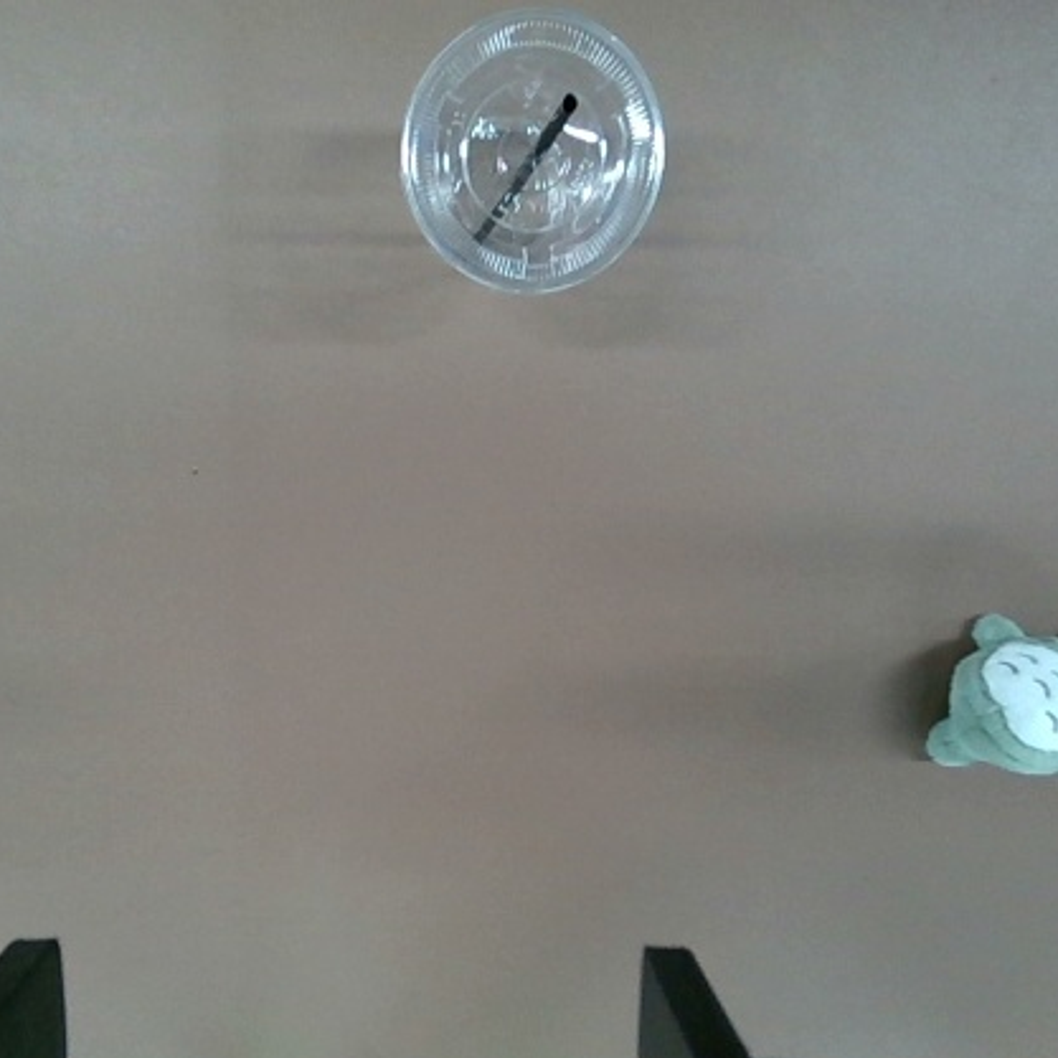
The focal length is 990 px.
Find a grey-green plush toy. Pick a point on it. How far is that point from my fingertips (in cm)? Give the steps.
Where the fingertips would meet: at (363, 970), depth ≈ 16.4 cm
Grey-green plush toy: at (1038, 709), depth ≈ 51.4 cm
Forward = object depth − fingertip depth = 51.4 − 16.4 = 35.0 cm
Right of the fingertips ≈ 33.4 cm
Down from the fingertips ≈ -0.9 cm
Straight-line distance = √(forward² + right² + down²) = √(35.0² + 33.4² + (-0.9)²) = 48.4 cm
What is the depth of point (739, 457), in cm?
53.8
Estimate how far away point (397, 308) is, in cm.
51.3
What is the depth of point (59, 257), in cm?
50.4
